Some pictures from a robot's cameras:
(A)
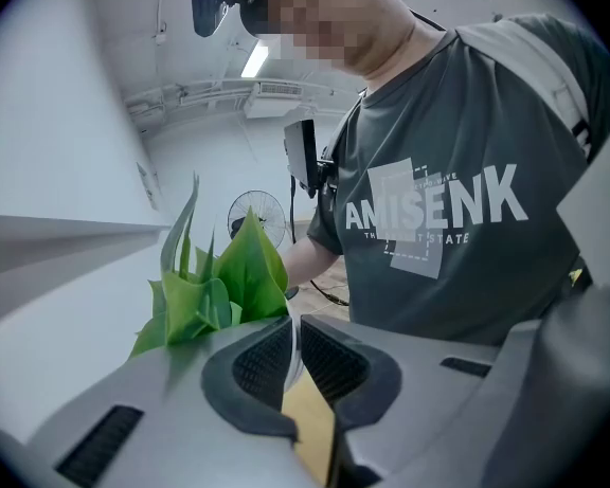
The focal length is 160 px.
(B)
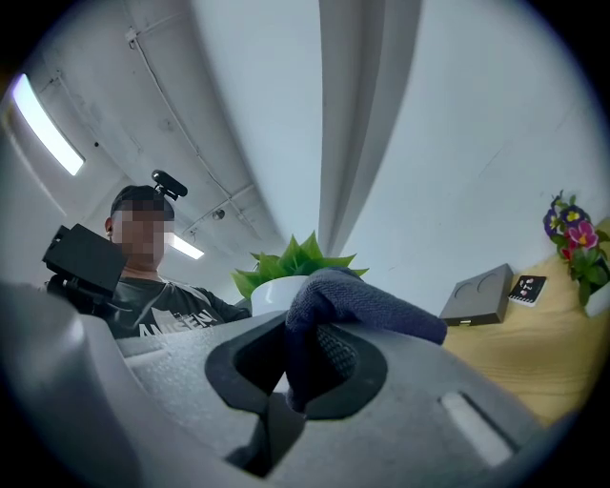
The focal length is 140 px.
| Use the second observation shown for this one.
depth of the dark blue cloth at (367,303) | 0.08 m |
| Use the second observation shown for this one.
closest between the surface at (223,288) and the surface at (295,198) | the surface at (295,198) |
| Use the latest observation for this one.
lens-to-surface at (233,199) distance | 2.22 m |
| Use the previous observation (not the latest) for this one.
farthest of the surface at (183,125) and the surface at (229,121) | the surface at (229,121) |
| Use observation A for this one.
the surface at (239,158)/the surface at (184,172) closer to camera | the surface at (184,172) |
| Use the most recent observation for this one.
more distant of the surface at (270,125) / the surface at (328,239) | the surface at (328,239) |
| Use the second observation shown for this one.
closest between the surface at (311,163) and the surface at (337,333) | the surface at (337,333) |
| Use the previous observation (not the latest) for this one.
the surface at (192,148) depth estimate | 1.95 m |
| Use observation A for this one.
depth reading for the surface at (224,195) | 2.32 m |
